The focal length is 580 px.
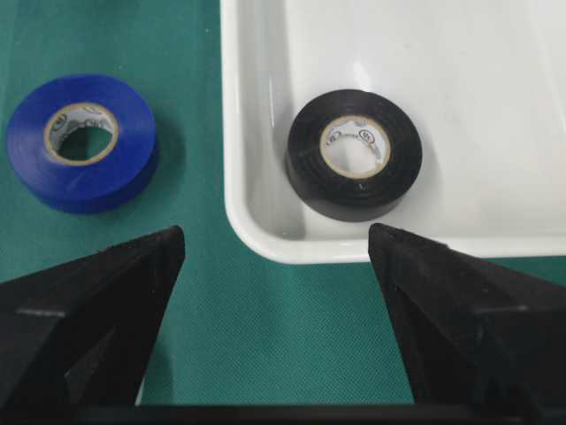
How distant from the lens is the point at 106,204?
289 mm

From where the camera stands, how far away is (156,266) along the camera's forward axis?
133 mm

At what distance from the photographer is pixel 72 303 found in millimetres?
94

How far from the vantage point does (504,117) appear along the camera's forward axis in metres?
0.337

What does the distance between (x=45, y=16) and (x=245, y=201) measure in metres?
0.188

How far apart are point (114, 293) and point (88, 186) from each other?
7.31 inches

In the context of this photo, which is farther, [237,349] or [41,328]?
[237,349]

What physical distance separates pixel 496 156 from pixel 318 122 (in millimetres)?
106

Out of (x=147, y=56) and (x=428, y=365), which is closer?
(x=428, y=365)

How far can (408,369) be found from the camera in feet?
0.414

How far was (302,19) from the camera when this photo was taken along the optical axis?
355mm

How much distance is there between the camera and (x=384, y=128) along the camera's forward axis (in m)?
0.304

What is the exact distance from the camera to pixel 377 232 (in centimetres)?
14.6

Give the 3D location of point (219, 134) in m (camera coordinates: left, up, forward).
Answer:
(0.033, 0.048, 0.318)

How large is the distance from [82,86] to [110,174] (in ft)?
0.183

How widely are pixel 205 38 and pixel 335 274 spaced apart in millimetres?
163

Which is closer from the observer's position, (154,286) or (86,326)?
(86,326)

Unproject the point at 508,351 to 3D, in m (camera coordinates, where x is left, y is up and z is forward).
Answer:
(-0.031, -0.018, 0.079)

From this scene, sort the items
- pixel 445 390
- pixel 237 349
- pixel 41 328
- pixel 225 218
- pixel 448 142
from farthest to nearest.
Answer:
1. pixel 448 142
2. pixel 225 218
3. pixel 237 349
4. pixel 445 390
5. pixel 41 328

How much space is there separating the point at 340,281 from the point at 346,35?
0.515ft

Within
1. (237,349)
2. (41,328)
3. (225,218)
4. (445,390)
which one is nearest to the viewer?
(41,328)

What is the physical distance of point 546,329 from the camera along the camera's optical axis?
82 mm

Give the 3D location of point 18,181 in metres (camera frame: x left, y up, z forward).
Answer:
(0.136, 0.020, 0.299)
